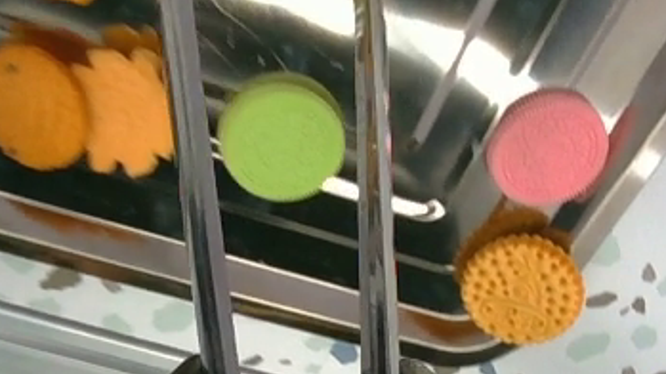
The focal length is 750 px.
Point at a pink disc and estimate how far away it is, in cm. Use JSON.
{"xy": [548, 149], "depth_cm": 27.8}
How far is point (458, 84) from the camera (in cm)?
26.8
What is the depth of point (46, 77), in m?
0.243
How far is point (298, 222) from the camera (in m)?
0.301
